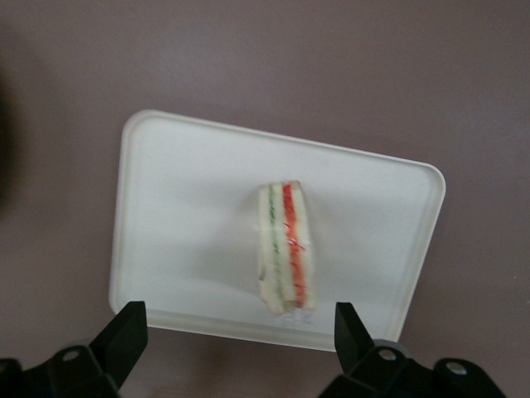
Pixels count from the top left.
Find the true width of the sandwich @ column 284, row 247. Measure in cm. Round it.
~5cm
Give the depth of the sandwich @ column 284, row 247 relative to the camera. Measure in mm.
~326mm
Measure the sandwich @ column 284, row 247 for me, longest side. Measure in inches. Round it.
~6in
